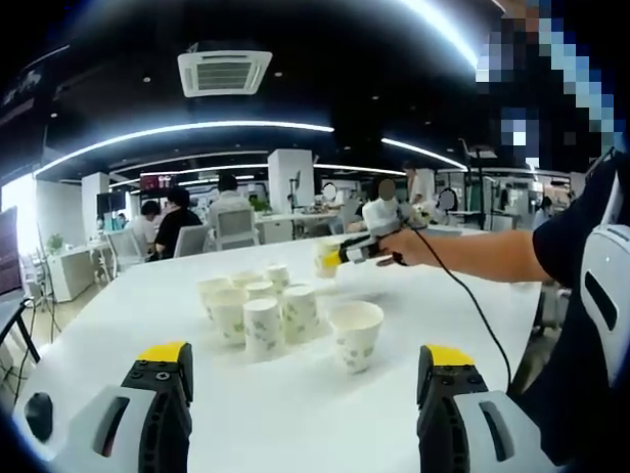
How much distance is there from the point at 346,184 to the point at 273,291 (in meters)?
5.027

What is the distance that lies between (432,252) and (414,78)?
3.113 metres

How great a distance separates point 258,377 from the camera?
0.245m

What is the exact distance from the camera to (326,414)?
7.18 inches

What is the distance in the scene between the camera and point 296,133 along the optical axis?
4.454 meters

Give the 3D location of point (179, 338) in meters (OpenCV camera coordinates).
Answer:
(-0.257, 0.189, 0.318)

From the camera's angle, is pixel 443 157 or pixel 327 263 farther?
pixel 443 157

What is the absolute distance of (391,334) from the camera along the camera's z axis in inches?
13.10

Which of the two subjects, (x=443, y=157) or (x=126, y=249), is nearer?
(x=126, y=249)

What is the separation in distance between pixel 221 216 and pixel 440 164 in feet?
17.841

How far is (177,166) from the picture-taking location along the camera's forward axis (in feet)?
15.881

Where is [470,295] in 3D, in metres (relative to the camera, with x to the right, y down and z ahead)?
(0.388, 0.138, 0.421)

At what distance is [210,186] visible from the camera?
5.177 m

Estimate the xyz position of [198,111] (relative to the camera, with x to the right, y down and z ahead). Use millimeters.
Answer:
(-1895, -2113, 2779)

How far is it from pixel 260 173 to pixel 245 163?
49.2cm

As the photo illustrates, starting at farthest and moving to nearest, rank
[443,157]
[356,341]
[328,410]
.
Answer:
[443,157] → [356,341] → [328,410]

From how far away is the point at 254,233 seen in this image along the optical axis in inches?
93.50

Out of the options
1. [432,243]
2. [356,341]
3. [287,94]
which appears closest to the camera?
[356,341]

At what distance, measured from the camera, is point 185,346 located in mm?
89

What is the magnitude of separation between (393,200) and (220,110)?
367.0cm

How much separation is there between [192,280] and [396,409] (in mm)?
697

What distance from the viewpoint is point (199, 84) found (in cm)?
179.6

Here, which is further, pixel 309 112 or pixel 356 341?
pixel 309 112
